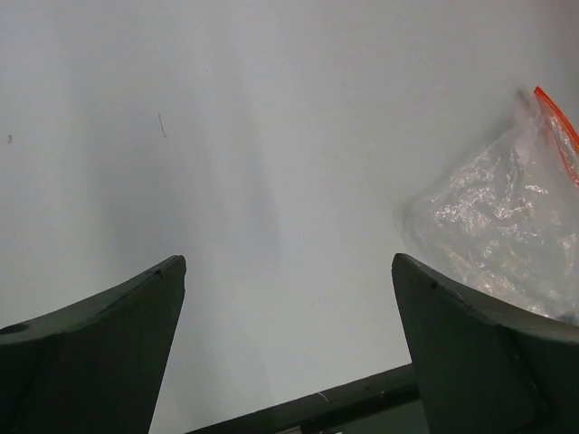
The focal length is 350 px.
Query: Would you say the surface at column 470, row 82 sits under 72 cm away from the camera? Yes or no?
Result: Yes.
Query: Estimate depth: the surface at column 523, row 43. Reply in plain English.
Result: Along the camera's viewing axis, the surface at column 523, row 43 is 42.9 cm out.
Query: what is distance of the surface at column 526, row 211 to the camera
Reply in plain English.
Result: The surface at column 526, row 211 appears at a camera distance of 43.1 cm.
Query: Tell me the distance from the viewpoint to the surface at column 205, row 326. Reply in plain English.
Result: The surface at column 205, row 326 appears at a camera distance of 36.2 cm.
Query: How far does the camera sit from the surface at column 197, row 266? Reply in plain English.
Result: In camera coordinates, the surface at column 197, row 266 has a depth of 36.0 cm.
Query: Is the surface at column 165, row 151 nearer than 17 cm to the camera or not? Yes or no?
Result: No.
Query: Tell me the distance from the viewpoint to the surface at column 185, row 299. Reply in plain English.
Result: The surface at column 185, row 299 sits 35.8 cm from the camera.
